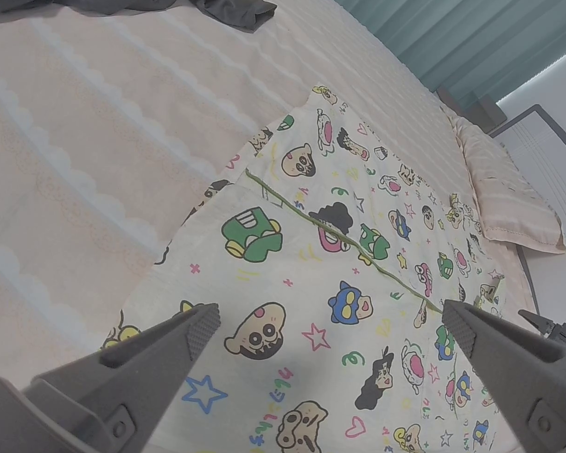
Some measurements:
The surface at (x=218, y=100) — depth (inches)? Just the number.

9.6

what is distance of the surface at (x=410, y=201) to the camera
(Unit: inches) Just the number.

14.2

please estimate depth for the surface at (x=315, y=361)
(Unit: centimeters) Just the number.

18.6

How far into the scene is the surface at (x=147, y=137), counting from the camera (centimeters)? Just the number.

19.3

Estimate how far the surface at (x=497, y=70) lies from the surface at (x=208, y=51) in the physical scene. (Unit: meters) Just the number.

1.761

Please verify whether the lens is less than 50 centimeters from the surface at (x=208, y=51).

yep

